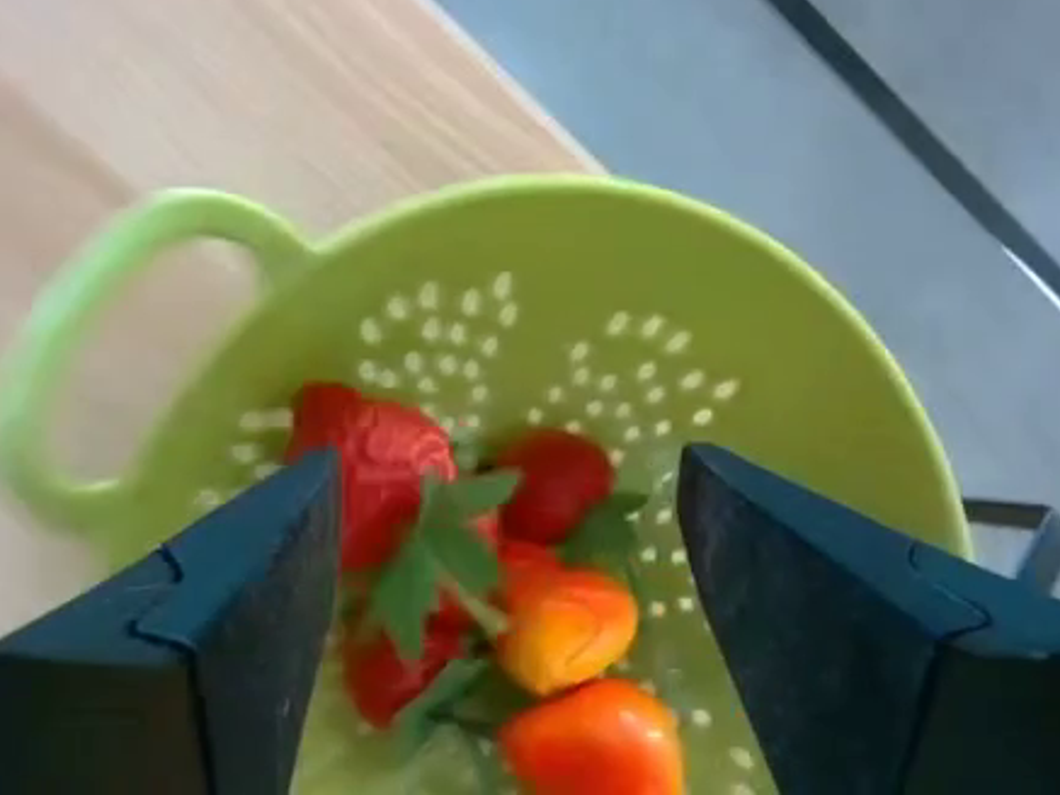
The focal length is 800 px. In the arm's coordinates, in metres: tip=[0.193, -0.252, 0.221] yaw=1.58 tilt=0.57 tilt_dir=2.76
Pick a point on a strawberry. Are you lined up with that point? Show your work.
Strawberry: at (374, 469)
Spot straight below the gripper: (451, 488)
Offset right in the picture ≈ -0.015 m
Offset up in the picture ≈ 0.003 m
Picture right, in the arm's axes = (cos(yaw), sin(yaw)) = (cos(1.58), sin(1.58)) = (-0.009, 1.000)
Picture up, in the arm's axes = (-sin(yaw), cos(yaw)) = (-1.000, -0.009)
Move = offset right · picture right + offset up · picture up = -0.015 · (-0.009, 1.000) + 0.003 · (-1.000, -0.009) = (-0.003, -0.015) m
Goal = tip + move = (0.193, -0.252) + (-0.003, -0.015) = (0.190, -0.267) m
Length of the move = √((-0.003)² + (-0.015)²) = 0.015 m
Lined up (within 0.02 m)? 0.015 < 0.02, so yes
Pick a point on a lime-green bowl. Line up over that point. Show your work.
Lime-green bowl: at (779, 384)
Spot straight below the gripper: (451, 488)
Offset right in the picture ≈ 0.066 m
Offset up in the picture ≈ 0.021 m
Picture right, in the arm's axes = (cos(yaw), sin(yaw)) = (cos(1.58), sin(1.58)) = (-0.009, 1.000)
Picture up, in the arm's axes = (-sin(yaw), cos(yaw)) = (-1.000, -0.009)
Move = offset right · picture right + offset up · picture up = 0.066 · (-0.009, 1.000) + 0.021 · (-1.000, -0.009) = (-0.022, 0.066) m
Goal = tip + move = (0.193, -0.252) + (-0.022, 0.066) = (0.171, -0.186) m
Length of the move = √((-0.022)² + 0.066²) = 0.070 m
Lined up to begin with (within 0.02 m)? 0.070 ≥ 0.02, so no
